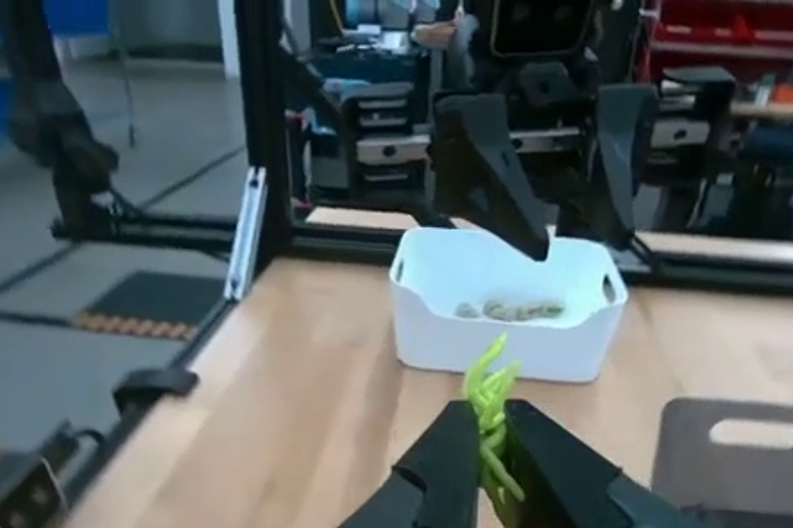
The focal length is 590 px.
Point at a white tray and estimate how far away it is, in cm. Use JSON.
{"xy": [455, 267], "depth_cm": 59.0}
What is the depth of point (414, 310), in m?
0.478
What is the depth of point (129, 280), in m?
2.546
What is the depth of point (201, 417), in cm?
44.3
